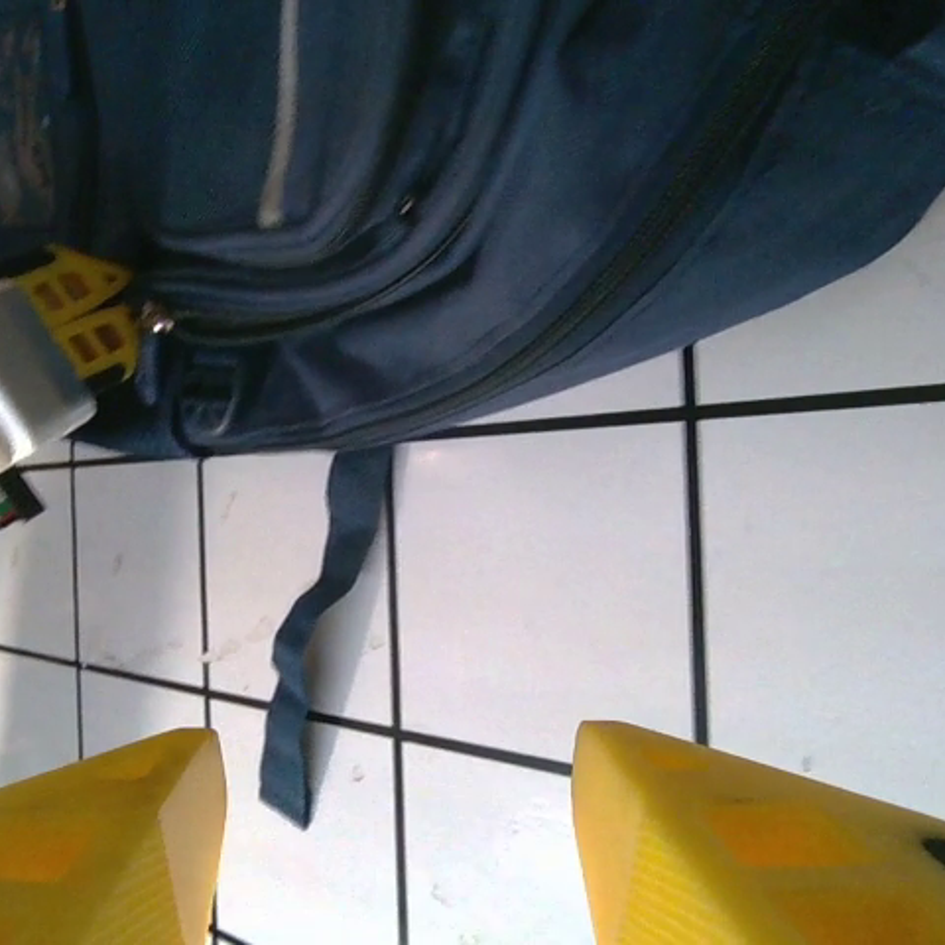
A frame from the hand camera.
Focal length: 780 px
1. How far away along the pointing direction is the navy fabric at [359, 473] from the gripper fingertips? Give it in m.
0.171
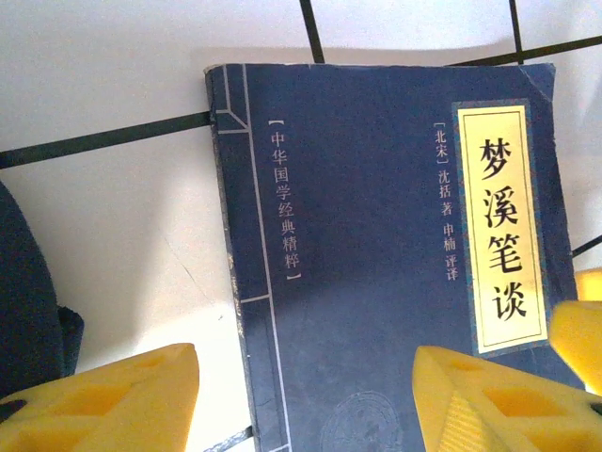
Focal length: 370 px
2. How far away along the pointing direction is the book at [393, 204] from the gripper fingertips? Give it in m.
0.047
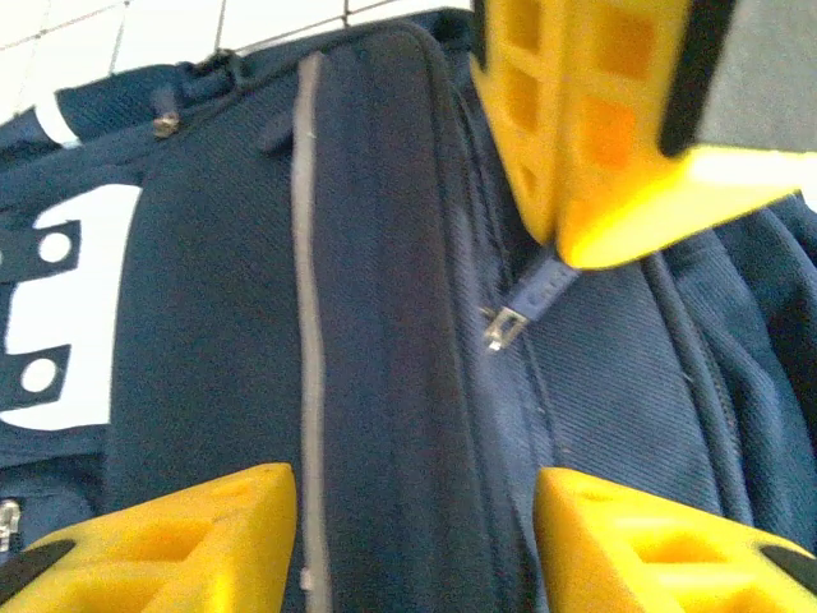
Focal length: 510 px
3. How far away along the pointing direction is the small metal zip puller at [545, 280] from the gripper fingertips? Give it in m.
0.024
